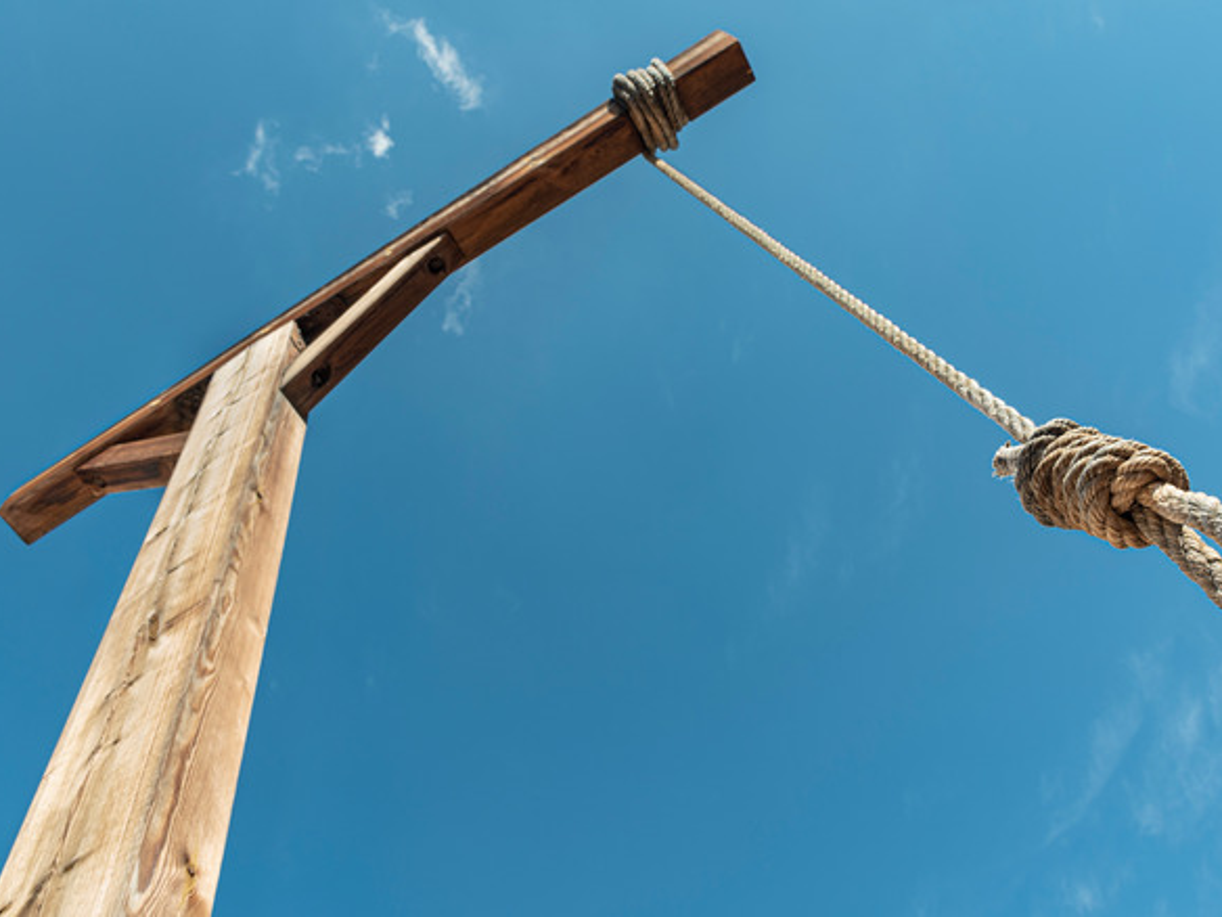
- Determine the distance from pixel (166,756) to the hangman's knot near (1089,480). Report lengths in cm.
- My estimate is 80.5 cm.
- What's the range from the camera to the hangman's knot near (1089,480) in cm?
- Its depth is about 88.9 cm.
- Work out how far pixel (166,756) is from the camera's viewpoint. Report lengths in cm.
- Estimated at 86.3 cm.
